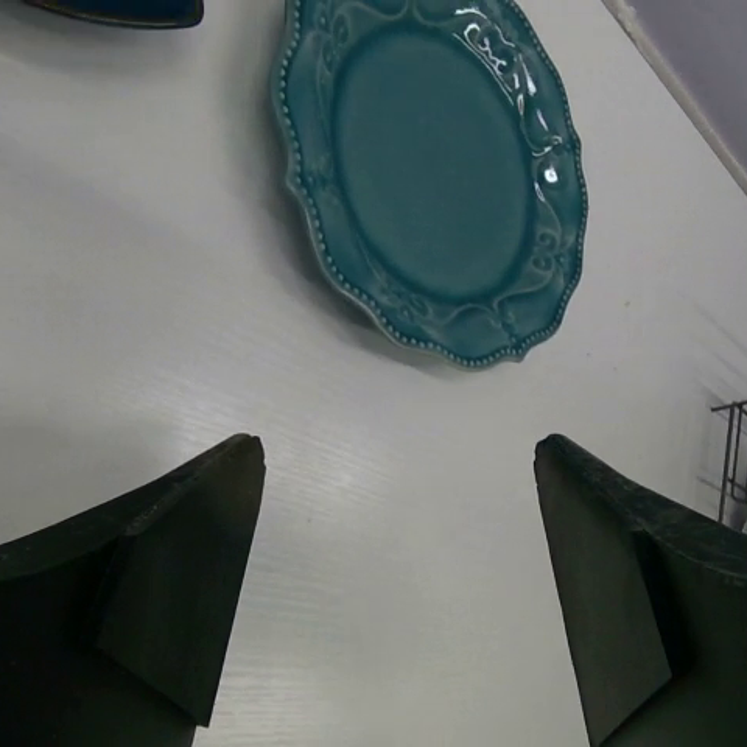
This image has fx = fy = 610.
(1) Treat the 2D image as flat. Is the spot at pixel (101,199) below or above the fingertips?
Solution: above
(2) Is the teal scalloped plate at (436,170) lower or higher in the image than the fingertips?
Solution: higher
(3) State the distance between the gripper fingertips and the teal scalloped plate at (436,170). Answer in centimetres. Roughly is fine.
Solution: 19 cm
